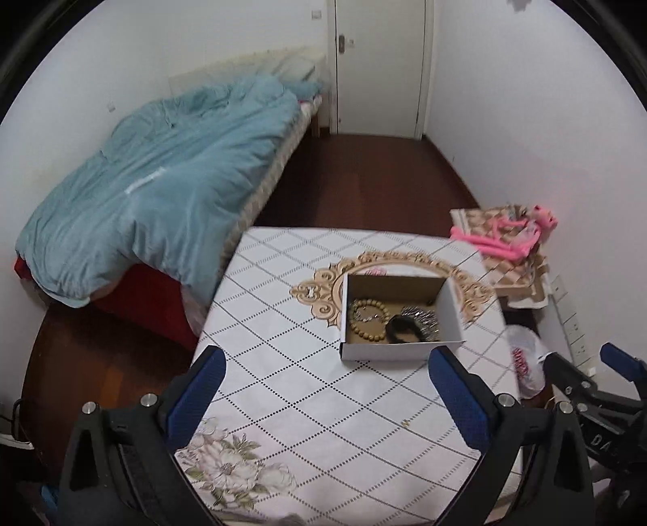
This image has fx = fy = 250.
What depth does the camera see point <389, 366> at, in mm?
360 mm.
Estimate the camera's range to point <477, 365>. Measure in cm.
34.6 cm.
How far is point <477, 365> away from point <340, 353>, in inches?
9.5 in.
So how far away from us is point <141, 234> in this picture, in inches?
14.7 in.
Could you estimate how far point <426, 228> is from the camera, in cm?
125.3 cm.
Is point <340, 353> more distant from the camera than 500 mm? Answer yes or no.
No.
